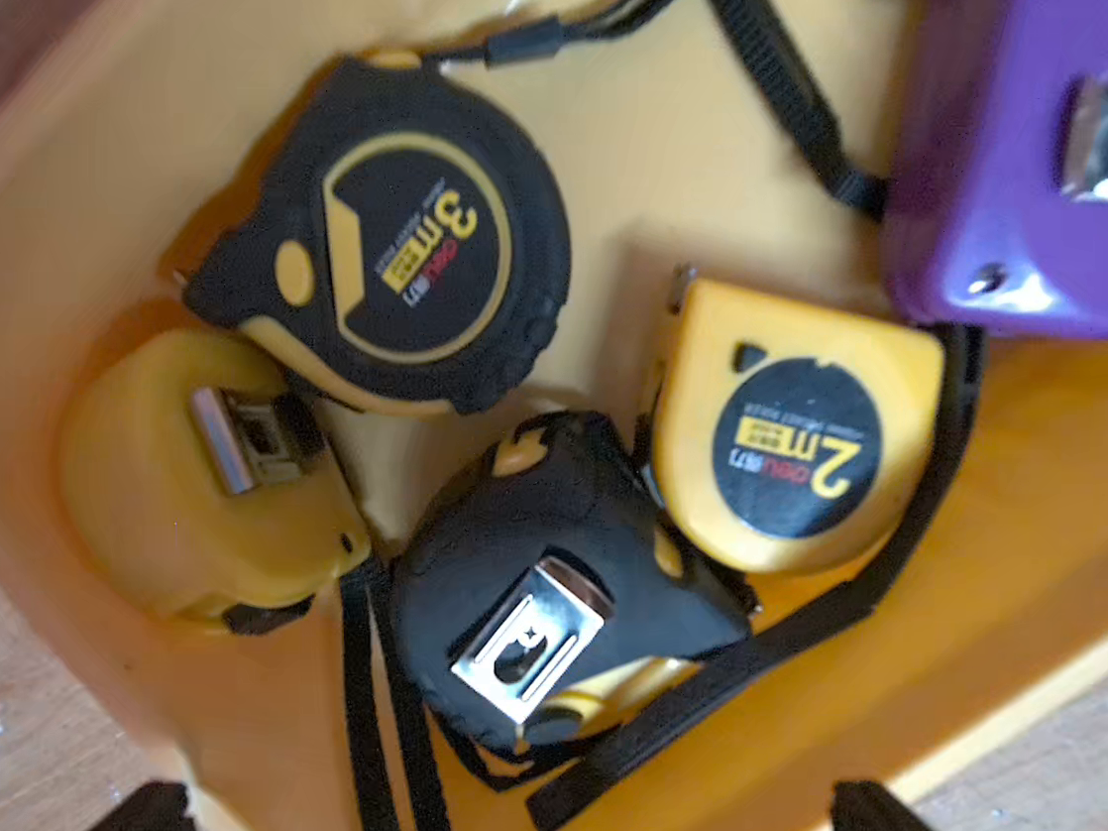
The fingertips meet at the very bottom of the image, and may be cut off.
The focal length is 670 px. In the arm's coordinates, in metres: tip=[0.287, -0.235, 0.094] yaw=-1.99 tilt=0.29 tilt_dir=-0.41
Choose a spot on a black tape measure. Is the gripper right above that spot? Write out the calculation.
Black tape measure: at (394, 266)
Where the gripper would land: (497, 679)
Gap right in the image ≈ -0.019 m
Gap up in the image ≈ 0.074 m
Image right, in the arm's axes = (cos(yaw), sin(yaw)) = (cos(-1.99), sin(-1.99)) = (-0.407, -0.913)
Image up, in the arm's axes = (-sin(yaw), cos(yaw)) = (0.913, -0.407)
Move = gap right × image right + gap up × image up = -0.019 × (-0.407, -0.913) + 0.074 × (0.913, -0.407) = (0.075, -0.013) m
Goal = tip + move = (0.287, -0.235) + (0.075, -0.013) = (0.362, -0.248) m
Distance to move = √(0.075² + (-0.013)²) = 0.076 m
Lined up (within 0.02 m)? 0.076 ≥ 0.02, so no
